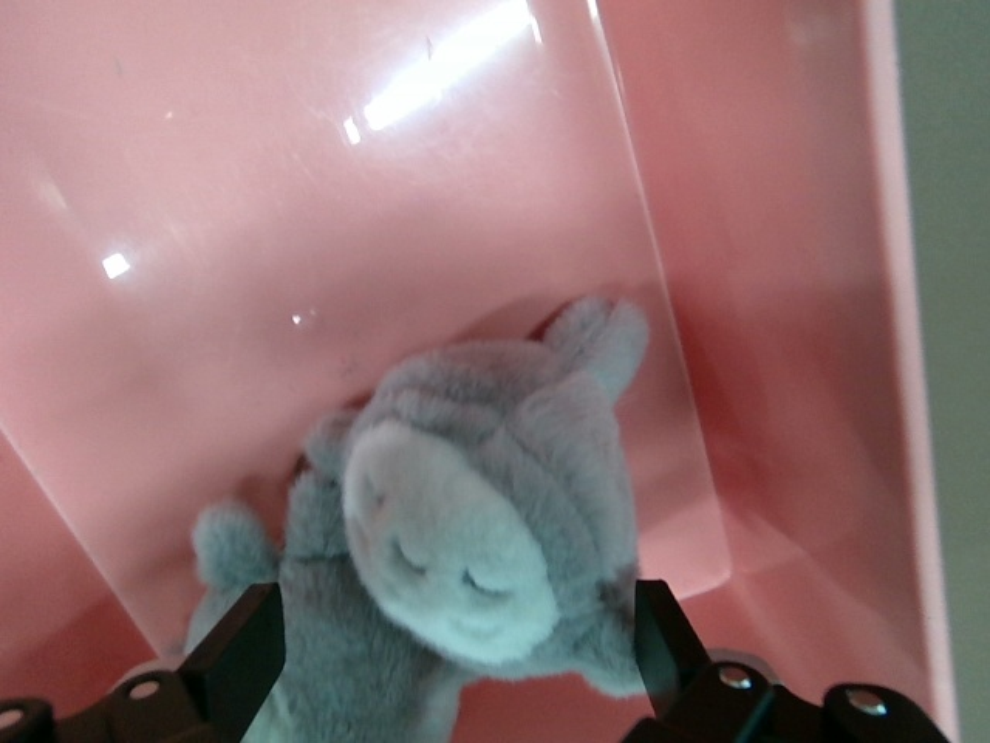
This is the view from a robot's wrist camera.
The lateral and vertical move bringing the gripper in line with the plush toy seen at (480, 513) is 0.01m to the right and 0.03m up.
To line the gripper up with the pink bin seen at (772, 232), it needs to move 0.07m to the right.
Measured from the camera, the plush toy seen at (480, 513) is 0.13m away.
